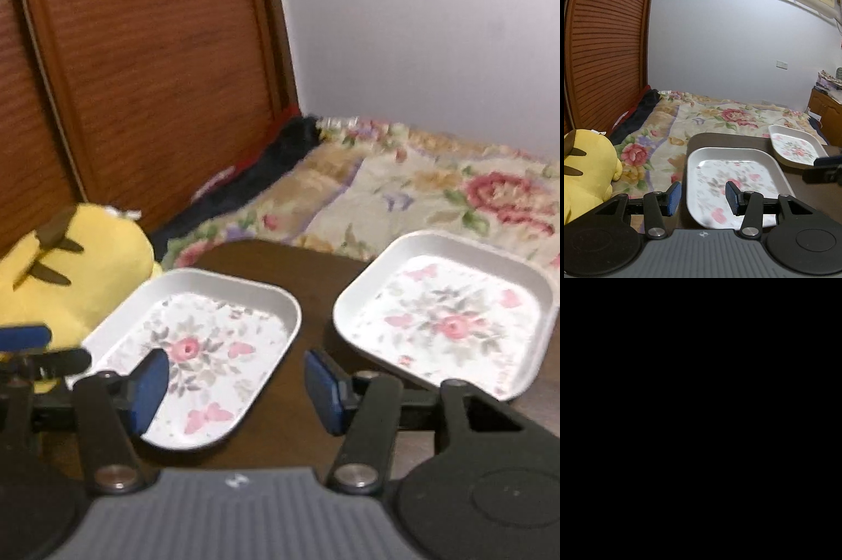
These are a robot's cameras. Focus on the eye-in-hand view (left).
the squarer plate located at (450, 314) distance from lens: 28.6cm
larger camera distance the oblong plate located at (200, 357) or the surface at (297, 167): the surface at (297, 167)
point-to-point distance the oblong plate located at (200, 357)–the squarer plate located at (450, 314): 18.6cm
the surface at (508, 87) depth estimate: 145.0cm
depth at the surface at (19, 131): 58.8cm
depth of the surface at (171, 393): 26.5cm
the surface at (499, 18) camera distance: 127.1cm
the surface at (390, 398) distance to camera: 8.7cm
